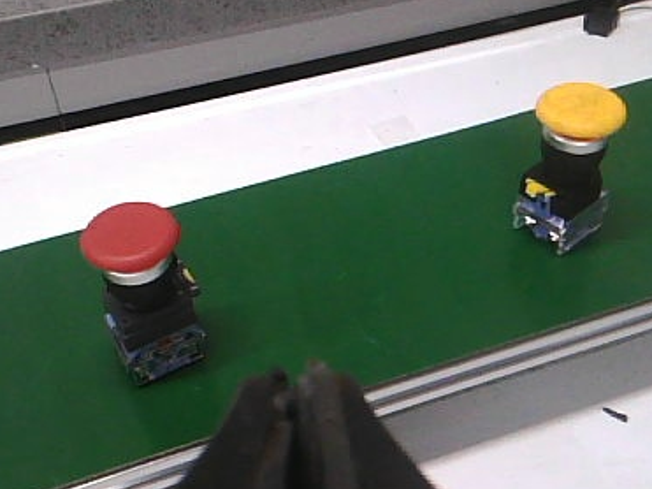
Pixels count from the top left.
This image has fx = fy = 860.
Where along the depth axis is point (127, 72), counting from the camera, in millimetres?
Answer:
Depth: 616 mm.
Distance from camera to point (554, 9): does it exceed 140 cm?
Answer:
no
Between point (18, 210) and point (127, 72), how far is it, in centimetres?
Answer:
I get 12.9 cm.
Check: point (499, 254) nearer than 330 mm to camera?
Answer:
no
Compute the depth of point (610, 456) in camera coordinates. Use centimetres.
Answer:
About 41.4 cm from the camera.
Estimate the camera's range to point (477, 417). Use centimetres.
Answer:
The depth is 43.2 cm.
